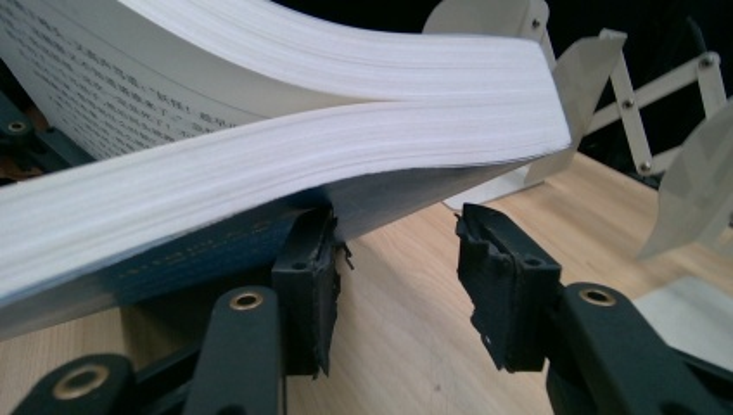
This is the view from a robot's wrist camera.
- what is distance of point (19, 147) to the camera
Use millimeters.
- Around 160 millimeters.
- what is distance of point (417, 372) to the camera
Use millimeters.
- Around 226 millimeters.
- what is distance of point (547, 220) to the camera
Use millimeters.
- Around 360 millimeters.
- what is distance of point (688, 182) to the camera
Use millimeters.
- Around 242 millimeters.
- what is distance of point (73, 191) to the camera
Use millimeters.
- Around 76 millimeters.
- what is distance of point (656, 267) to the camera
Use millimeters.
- Around 317 millimeters.
